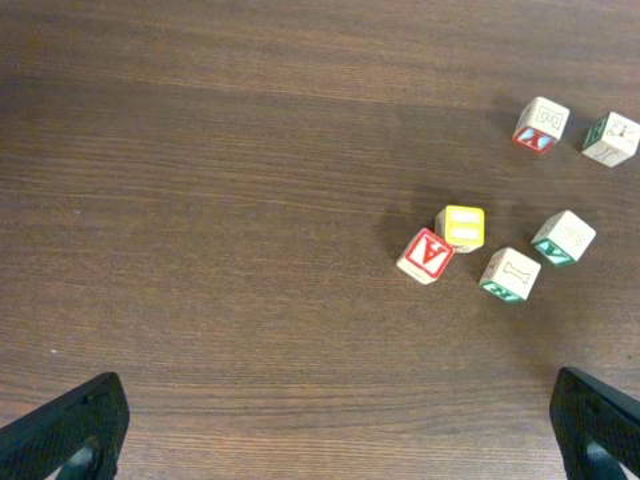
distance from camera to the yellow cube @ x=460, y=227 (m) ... 0.335
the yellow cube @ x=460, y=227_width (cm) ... 3.8
